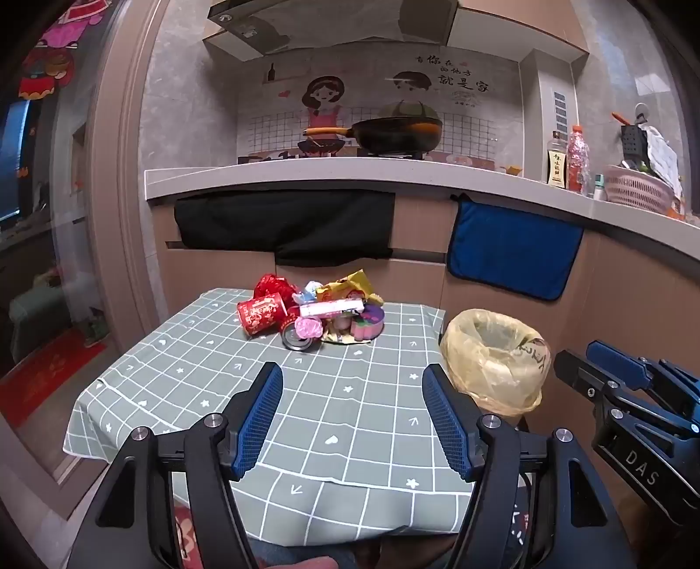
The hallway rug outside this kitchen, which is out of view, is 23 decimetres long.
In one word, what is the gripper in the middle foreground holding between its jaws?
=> Nothing
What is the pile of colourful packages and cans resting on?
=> The grid-patterned tablecloth
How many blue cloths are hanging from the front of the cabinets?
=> Just one
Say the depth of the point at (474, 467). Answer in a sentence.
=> Measured from the camera, the point at (474, 467) is 6.1 centimetres away.
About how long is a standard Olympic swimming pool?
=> A standard Olympic swimming pool is 50 metres long.
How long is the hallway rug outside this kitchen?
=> 23 decimetres
